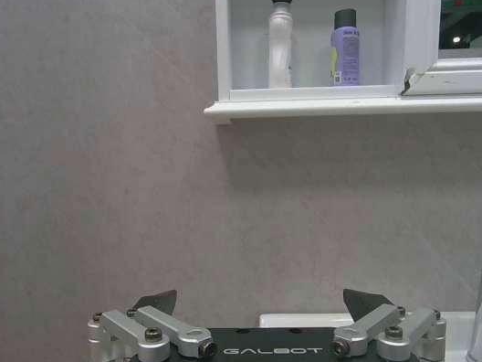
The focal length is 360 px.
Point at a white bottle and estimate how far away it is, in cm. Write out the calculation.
Pixel: (280, 19)
Edge pixels: (270, 41), (292, 41)
Size in pixels = 292 - 270 = 22 px
Real size ≈ 3.5 cm
Distance = focal length × real size / size in pixels = 360 × 3.5 / 22 = 57.3 cm
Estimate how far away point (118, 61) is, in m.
0.65
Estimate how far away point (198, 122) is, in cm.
66.1
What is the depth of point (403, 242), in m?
0.67
